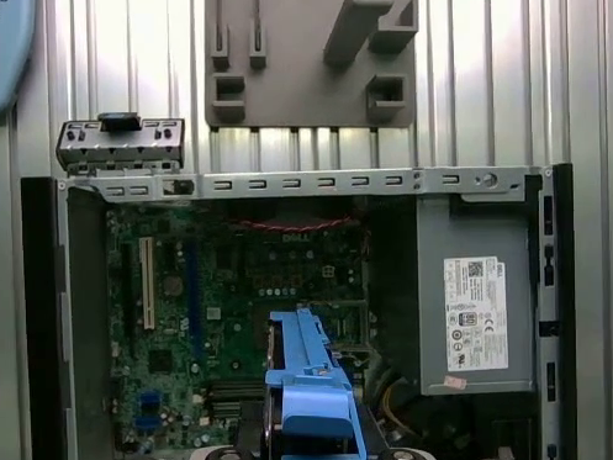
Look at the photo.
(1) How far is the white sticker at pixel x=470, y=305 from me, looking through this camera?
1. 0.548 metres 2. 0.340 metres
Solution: 2
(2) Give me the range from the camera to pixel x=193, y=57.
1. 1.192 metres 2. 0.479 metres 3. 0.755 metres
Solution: 2
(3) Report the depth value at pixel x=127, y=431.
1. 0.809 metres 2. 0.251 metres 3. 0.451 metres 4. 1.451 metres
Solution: 3
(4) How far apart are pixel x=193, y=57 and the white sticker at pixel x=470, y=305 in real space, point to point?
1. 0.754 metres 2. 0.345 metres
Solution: 2
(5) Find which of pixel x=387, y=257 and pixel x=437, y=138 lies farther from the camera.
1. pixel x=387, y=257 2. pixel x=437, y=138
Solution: 2
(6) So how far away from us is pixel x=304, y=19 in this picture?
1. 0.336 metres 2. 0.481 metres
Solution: 2
